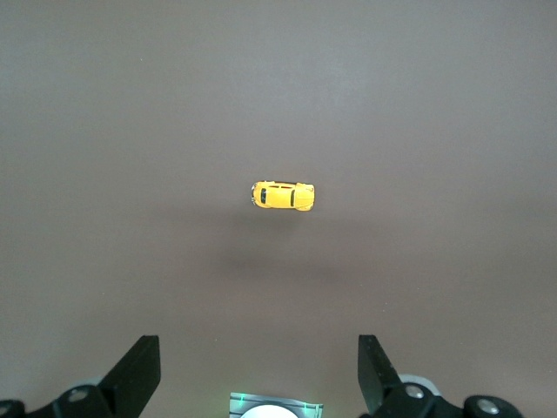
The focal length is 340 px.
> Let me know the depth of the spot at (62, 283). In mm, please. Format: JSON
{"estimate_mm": 663}
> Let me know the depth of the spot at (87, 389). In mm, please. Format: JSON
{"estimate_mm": 106}
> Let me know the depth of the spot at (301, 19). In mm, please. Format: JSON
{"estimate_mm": 540}
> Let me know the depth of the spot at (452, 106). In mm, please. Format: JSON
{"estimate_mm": 557}
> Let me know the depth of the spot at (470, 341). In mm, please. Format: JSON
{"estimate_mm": 645}
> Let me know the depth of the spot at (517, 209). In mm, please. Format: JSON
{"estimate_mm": 588}
